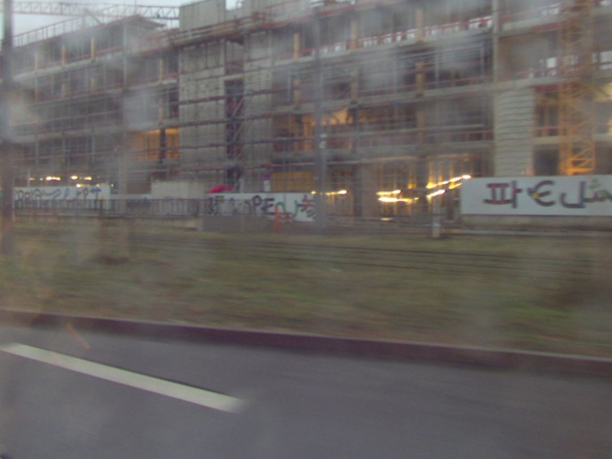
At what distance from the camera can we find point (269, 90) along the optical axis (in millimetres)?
57272

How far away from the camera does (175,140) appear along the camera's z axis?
70615mm

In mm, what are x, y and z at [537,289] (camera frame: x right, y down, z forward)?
(3925, 967, 12407)

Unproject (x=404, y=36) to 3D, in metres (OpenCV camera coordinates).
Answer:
(7.07, -13.66, 50.10)

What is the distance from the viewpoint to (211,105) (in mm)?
61060

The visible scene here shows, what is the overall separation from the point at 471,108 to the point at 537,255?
33139 millimetres

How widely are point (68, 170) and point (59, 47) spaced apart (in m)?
14.0

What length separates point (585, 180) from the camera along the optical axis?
1456 inches

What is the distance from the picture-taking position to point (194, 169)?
205ft

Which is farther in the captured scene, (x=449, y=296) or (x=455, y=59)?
(x=455, y=59)

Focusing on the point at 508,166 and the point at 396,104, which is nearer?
the point at 508,166

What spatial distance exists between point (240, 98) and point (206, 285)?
47.1 m

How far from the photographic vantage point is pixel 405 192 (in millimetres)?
48487

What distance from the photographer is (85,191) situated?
60884 mm

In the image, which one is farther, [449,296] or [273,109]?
[273,109]

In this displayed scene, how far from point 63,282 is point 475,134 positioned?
45.1 m

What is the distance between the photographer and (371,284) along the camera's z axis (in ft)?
41.2

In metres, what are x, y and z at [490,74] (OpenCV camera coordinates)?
(13.44, -11.20, 51.80)

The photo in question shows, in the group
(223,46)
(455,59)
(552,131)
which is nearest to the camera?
(552,131)

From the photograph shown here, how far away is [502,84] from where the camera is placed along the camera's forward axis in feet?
152

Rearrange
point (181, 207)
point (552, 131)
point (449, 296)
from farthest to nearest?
point (181, 207) > point (552, 131) > point (449, 296)

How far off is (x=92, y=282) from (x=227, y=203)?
145ft

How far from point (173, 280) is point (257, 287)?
174 centimetres
